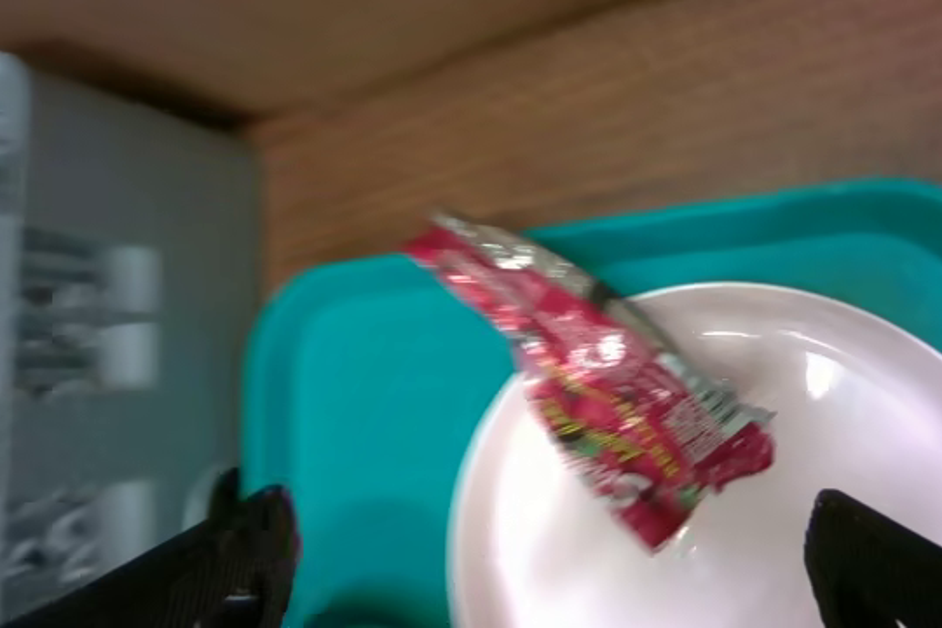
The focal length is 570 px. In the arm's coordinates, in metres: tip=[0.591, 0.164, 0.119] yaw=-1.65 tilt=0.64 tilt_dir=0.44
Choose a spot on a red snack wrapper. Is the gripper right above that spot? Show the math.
Red snack wrapper: pixel (653, 428)
Where the gripper would land: (649, 452)
Error right in the picture ≈ 0.001 m
Error up in the picture ≈ 0.008 m
Picture right, in the arm's axes = (cos(yaw), sin(yaw)) = (cos(-1.65), sin(-1.65)) = (-0.079, -0.997)
Picture up, in the arm's axes = (-sin(yaw), cos(yaw)) = (0.997, -0.079)
Move = error right * picture right + error up * picture up = 0.001 * (-0.079, -0.997) + 0.008 * (0.997, -0.079) = (0.008, -0.002) m
Target = tip + move = (0.591, 0.164) + (0.008, -0.002) = (0.599, 0.162) m
Distance to move = sqrt(0.008^2 + (-0.002)^2) = 0.008 m
Lined up (within 0.02 m)? 0.008 < 0.02, so yes
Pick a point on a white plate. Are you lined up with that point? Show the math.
White plate: pixel (894, 433)
Where the gripper would land: (649, 452)
Error right in the picture ≈ 0.073 m
Error up in the picture ≈ 0.008 m
Picture right, in the arm's axes = (cos(yaw), sin(yaw)) = (cos(-1.65), sin(-1.65)) = (-0.079, -0.997)
Picture up, in the arm's axes = (-sin(yaw), cos(yaw)) = (0.997, -0.079)
Move = error right * picture right + error up * picture up = 0.073 * (-0.079, -0.997) + 0.008 * (0.997, -0.079) = (0.002, -0.073) m
Target = tip + move = (0.591, 0.164) + (0.002, -0.073) = (0.593, 0.091) m
Distance to move = sqrt(0.002^2 + (-0.073)^2) = 0.073 m
Lined up (within 0.02 m)? 0.073 >= 0.02, so no
